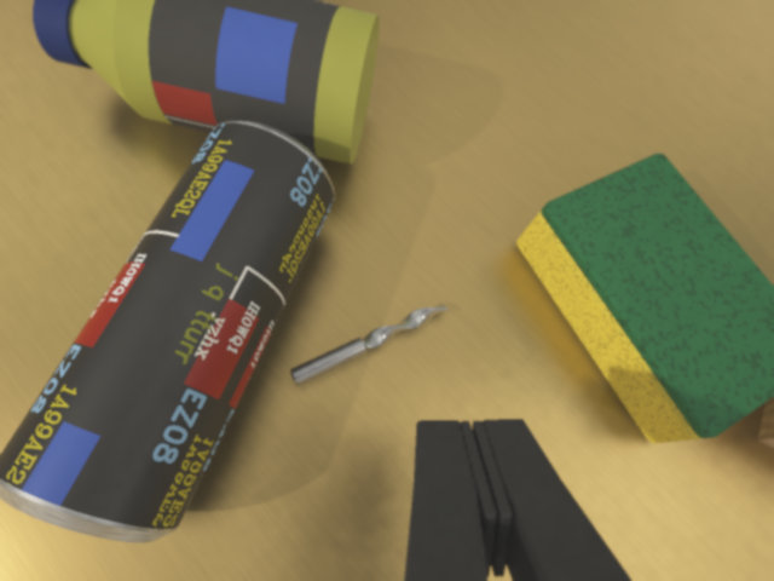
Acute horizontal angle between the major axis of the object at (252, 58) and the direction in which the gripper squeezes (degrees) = 11
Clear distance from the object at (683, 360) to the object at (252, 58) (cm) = 8.2
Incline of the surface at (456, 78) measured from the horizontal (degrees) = 0
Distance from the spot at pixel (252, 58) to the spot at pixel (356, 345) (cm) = 11.4
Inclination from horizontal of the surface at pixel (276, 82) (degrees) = 50
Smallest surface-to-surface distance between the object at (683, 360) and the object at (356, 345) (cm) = 4.7
